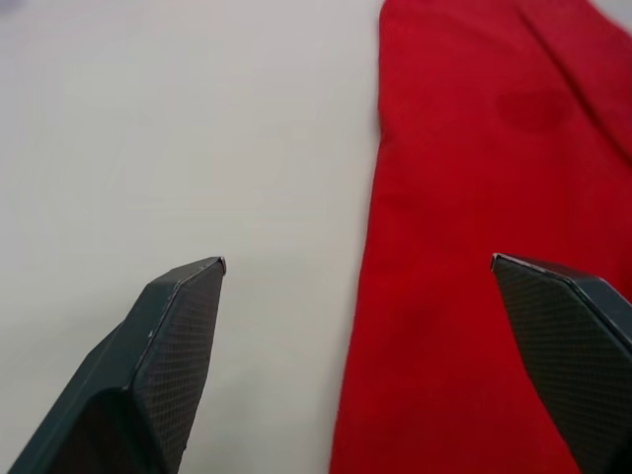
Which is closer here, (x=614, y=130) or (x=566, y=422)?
(x=566, y=422)

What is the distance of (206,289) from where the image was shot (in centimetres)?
8.5

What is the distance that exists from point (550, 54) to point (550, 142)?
0.09m

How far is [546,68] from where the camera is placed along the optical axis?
0.795 feet

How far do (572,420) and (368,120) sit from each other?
0.563 ft

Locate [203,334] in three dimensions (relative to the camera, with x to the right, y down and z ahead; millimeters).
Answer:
(-24, 21, 82)

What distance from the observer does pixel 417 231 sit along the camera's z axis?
0.548 feet

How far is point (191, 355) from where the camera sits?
0.242 ft

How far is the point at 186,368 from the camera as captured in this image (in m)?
0.07

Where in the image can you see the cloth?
(465, 197)

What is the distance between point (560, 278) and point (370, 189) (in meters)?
0.11

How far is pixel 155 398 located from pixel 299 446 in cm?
6.2

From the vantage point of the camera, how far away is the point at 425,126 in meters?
0.21

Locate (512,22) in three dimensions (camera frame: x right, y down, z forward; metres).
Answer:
(0.142, -0.155, 0.278)

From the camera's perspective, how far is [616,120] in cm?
20.6

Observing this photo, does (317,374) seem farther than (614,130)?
No

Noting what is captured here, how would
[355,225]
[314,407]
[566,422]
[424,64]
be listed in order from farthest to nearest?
1. [424,64]
2. [355,225]
3. [314,407]
4. [566,422]

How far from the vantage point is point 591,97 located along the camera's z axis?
0.22 metres
